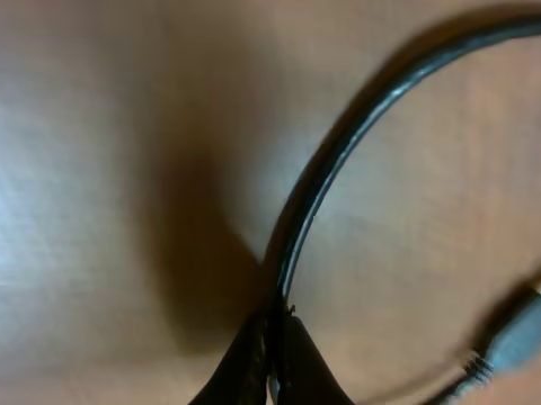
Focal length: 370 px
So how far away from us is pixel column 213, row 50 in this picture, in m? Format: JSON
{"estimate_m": 0.069}

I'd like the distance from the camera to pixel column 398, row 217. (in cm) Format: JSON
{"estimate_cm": 9.8}

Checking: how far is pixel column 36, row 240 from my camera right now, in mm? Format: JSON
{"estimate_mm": 75}

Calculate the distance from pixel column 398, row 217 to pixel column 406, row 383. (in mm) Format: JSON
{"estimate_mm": 73}

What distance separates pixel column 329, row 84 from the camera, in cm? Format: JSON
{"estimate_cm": 7.8}

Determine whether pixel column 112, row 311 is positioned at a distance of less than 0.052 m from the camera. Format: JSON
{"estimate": false}

